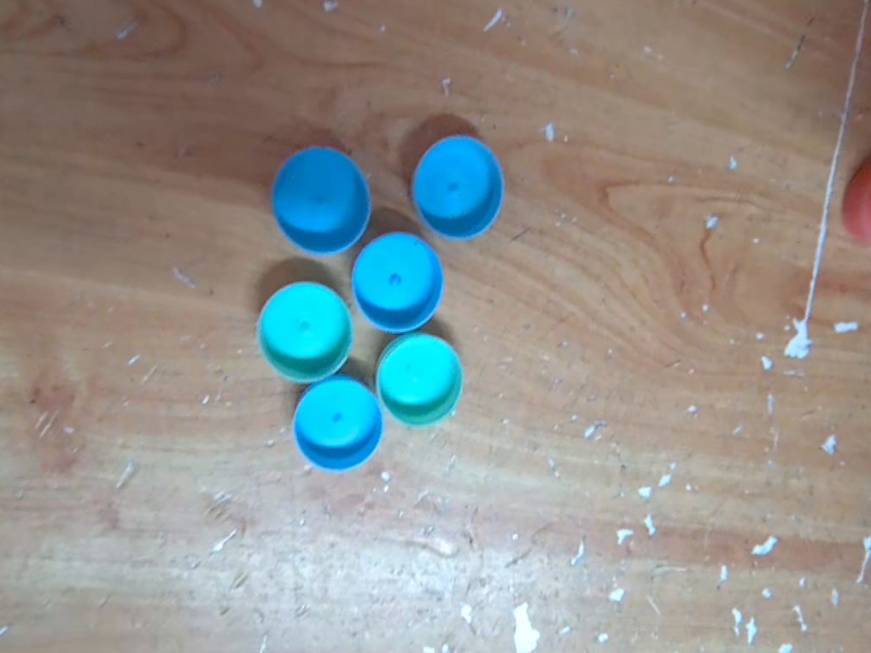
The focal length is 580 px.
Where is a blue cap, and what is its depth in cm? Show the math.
Location: (319, 193)
Opposite edges: (272, 201), (370, 201)
Span in pixels = 370 - 272 = 98 px
Real span ≈ 2.6 cm
Depth = focal length × real span / span in pixels = 580 × 2.6 / 98 = 15.4 cm
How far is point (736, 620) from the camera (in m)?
0.23
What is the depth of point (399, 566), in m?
0.19
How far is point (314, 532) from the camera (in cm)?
18.3
